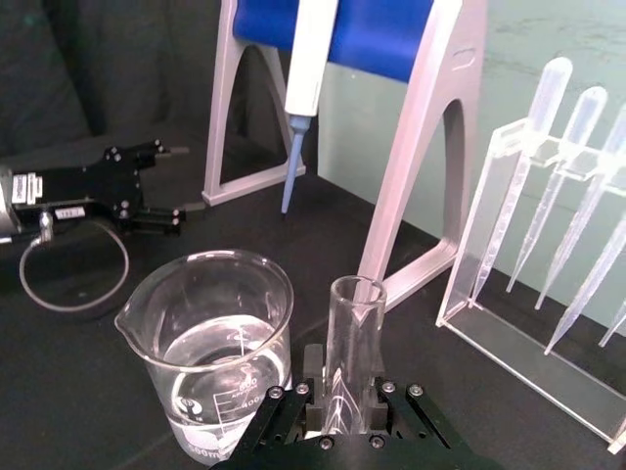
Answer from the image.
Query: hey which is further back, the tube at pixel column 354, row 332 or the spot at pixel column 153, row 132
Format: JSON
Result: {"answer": "spot at pixel column 153, row 132"}
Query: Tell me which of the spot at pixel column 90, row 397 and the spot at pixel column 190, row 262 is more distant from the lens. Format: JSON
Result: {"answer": "spot at pixel column 90, row 397"}
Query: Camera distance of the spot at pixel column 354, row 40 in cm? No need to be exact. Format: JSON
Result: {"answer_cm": 31}
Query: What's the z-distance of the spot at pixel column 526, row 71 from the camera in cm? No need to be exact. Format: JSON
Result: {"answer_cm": 59}
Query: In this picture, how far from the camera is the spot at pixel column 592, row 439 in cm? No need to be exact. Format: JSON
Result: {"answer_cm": 28}
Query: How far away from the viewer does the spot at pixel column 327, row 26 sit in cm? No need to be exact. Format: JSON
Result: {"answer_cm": 31}
